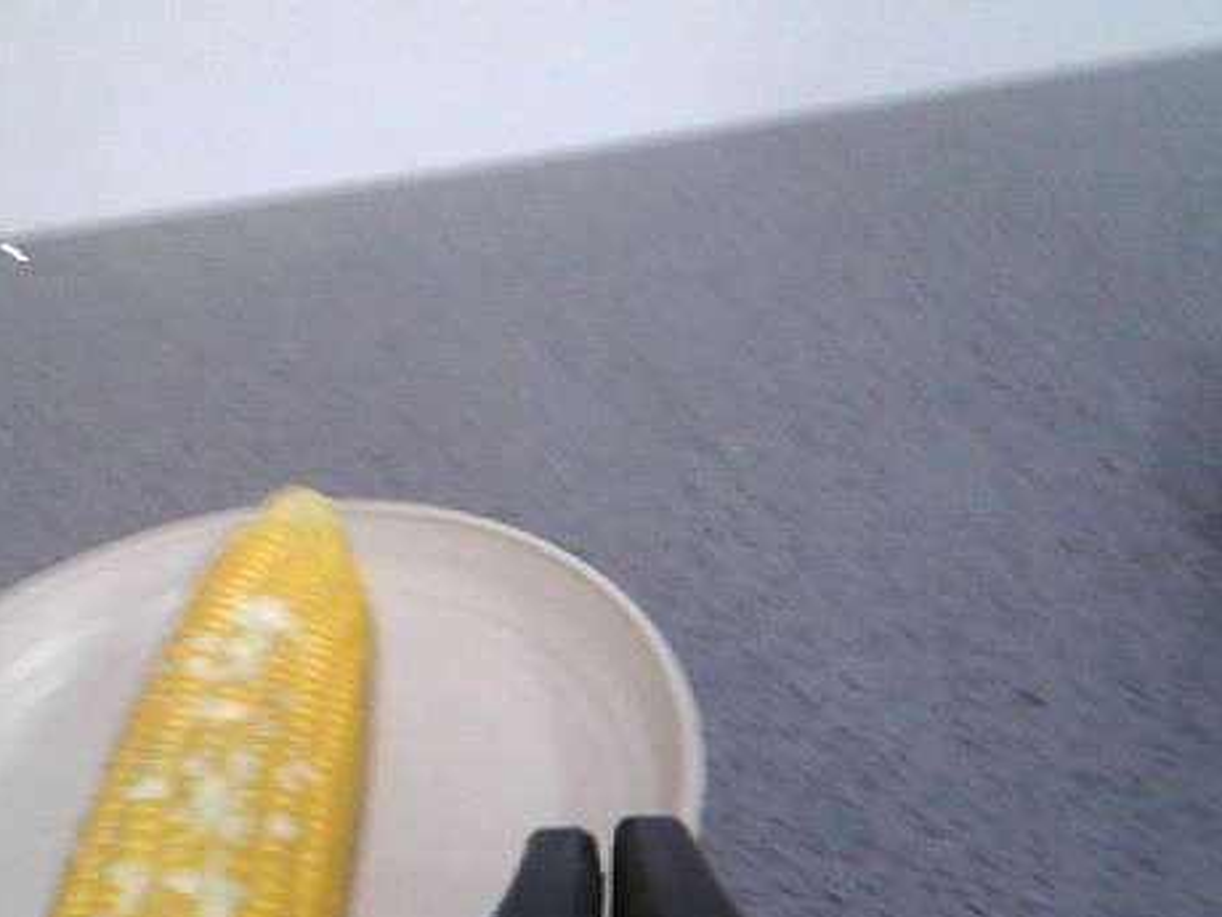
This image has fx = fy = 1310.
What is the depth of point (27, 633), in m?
0.317
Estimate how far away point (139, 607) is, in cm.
32.8
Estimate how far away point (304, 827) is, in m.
0.238
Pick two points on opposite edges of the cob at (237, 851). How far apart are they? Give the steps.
True size ≈ 4.7 cm
Opposite edges: (89, 815), (350, 879)
Size in pixels = √((350 − 89)² + (879 − 815)²) = 269 px
